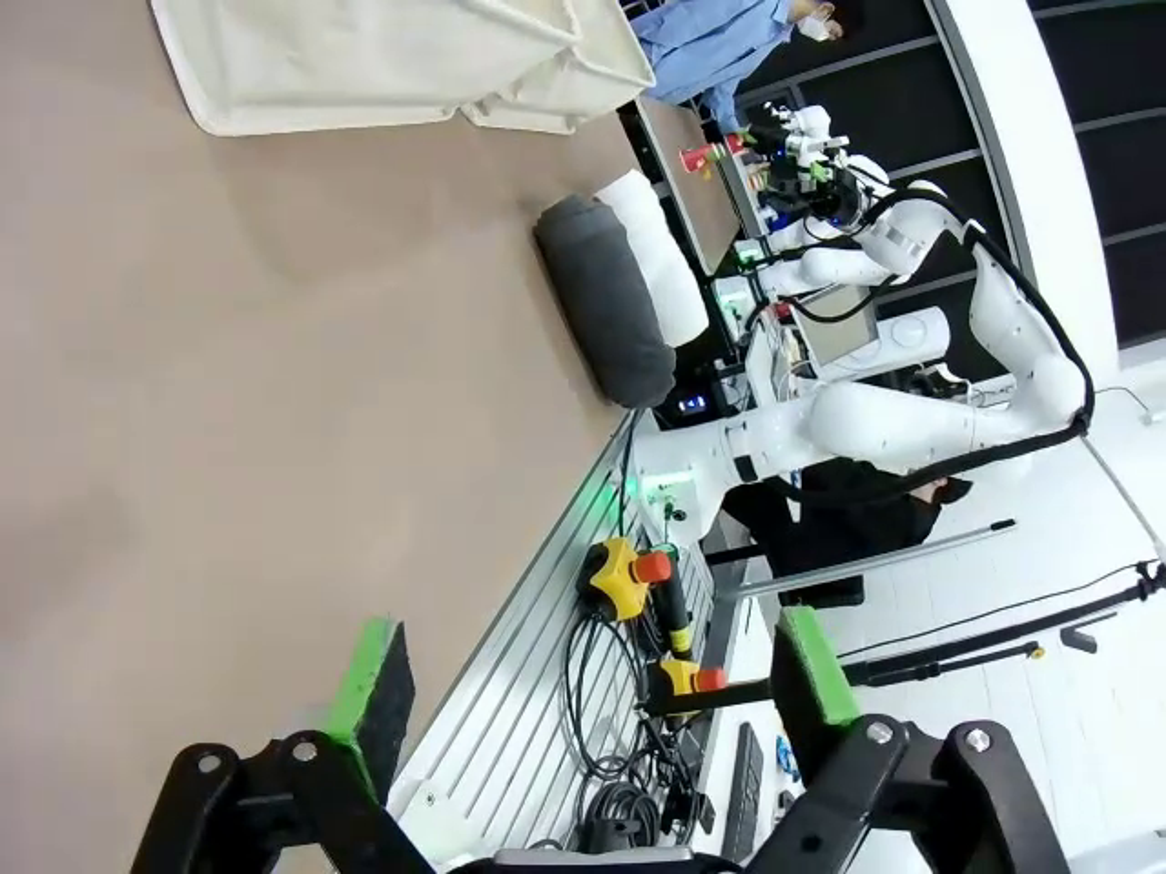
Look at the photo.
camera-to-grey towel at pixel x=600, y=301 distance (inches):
23.2
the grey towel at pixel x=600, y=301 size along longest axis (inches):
8.3
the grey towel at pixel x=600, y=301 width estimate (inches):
3.2
